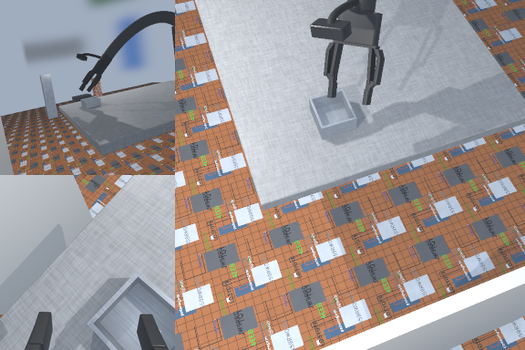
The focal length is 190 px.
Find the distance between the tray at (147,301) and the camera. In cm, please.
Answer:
25.0
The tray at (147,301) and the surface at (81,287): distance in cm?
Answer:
9.2
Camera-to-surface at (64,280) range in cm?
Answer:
28.8
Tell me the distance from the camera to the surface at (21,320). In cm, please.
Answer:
28.8
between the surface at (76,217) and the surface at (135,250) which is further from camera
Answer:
surface at (76,217)
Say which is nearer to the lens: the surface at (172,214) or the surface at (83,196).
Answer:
surface at (172,214)
